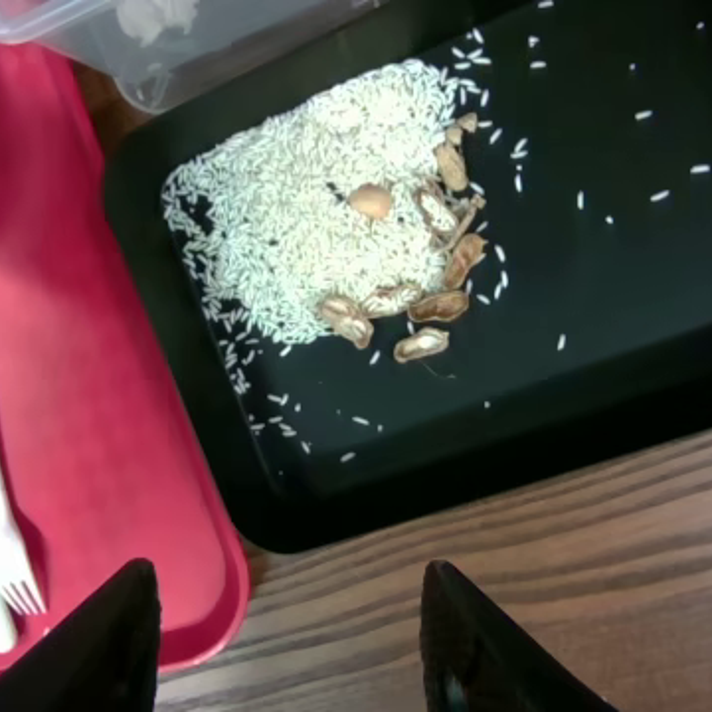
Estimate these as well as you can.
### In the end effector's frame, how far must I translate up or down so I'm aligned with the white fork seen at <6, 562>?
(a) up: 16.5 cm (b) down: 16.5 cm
(b) down: 16.5 cm

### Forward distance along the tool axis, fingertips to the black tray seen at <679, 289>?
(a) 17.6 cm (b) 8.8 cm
(a) 17.6 cm

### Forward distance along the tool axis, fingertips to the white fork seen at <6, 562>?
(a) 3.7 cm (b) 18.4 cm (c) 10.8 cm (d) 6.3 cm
(b) 18.4 cm

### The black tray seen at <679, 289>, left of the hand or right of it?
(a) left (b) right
(b) right

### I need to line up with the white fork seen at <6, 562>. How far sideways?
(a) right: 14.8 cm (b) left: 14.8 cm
(b) left: 14.8 cm

